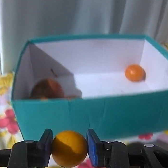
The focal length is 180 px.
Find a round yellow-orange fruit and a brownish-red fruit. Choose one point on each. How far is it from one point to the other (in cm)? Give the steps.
Round yellow-orange fruit: at (69, 151), depth: about 11.9 cm
Brownish-red fruit: at (47, 89), depth: about 33.7 cm
Offset in the image plane: about 5.9 cm
Depth offset = 33.7 - 11.9 = 21.8 cm
Straight-line distance = sqrt(offset in the image plane^2 + depth offset^2) = sqrt(5.9^2 + 21.8^2) = 22.6 cm
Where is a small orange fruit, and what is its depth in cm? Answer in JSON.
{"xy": [135, 73], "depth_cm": 41.0}
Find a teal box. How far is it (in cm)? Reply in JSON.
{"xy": [106, 116], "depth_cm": 25.7}
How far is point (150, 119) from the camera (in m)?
0.276
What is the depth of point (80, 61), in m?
0.433
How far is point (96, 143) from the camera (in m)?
0.106
